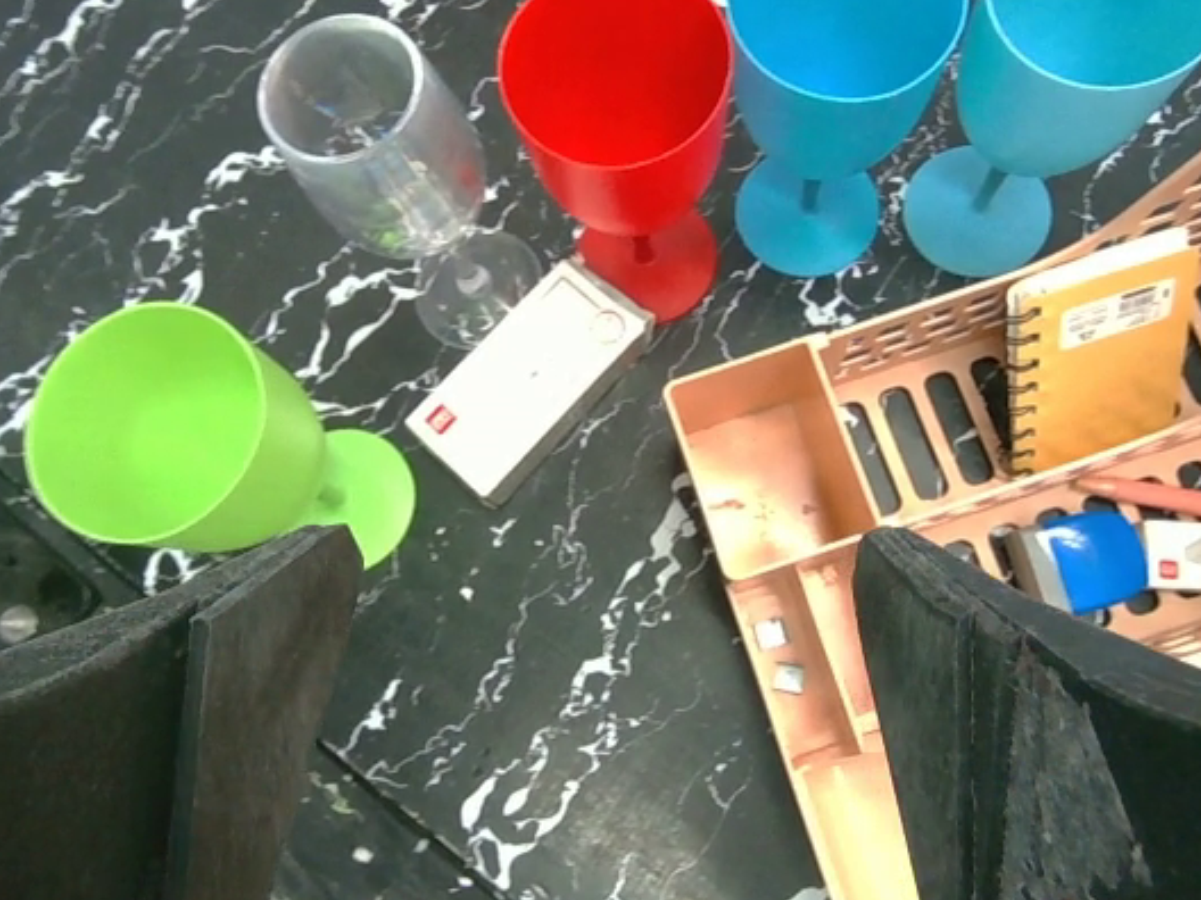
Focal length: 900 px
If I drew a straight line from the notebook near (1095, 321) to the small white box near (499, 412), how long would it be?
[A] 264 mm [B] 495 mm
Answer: A
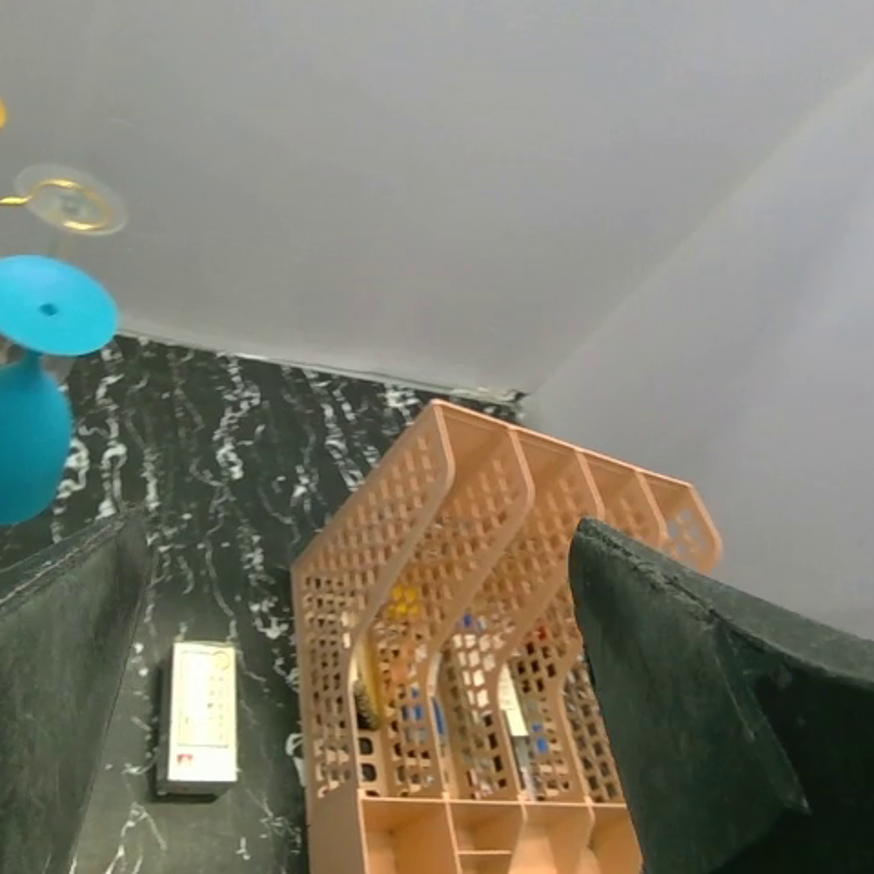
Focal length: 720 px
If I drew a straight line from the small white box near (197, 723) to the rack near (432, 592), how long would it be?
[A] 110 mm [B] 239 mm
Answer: B
